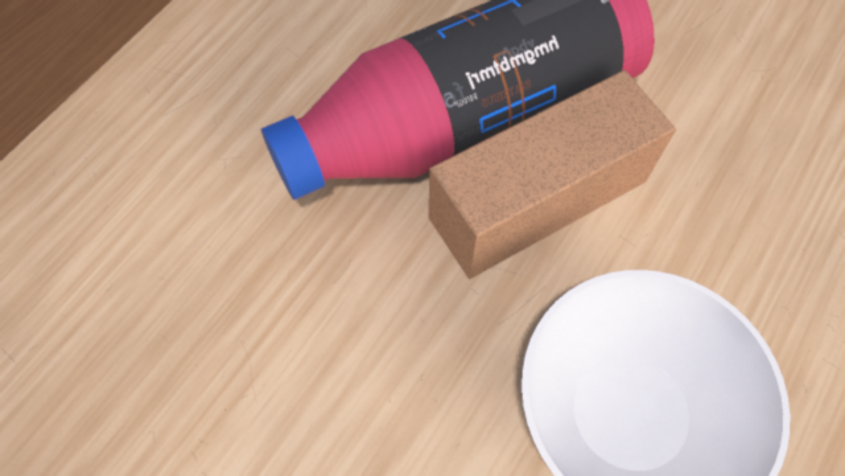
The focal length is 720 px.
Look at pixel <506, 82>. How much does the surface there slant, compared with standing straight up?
Approx. 45 deg.

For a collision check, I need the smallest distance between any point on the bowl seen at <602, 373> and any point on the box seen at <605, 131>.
Approx. 3.1 cm.

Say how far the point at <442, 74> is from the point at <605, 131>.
Approx. 6.4 cm.

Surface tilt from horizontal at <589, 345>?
Approx. 46 deg.

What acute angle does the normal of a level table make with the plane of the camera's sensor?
Approx. 65 deg.

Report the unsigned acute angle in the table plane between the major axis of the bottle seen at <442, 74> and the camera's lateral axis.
Approx. 28 deg.

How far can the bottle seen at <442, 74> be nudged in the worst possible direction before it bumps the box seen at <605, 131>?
Approx. 0.5 cm.

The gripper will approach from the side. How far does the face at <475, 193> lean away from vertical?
Approx. 90 deg.

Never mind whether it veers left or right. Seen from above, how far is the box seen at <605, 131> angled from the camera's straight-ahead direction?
Approx. 59 deg.

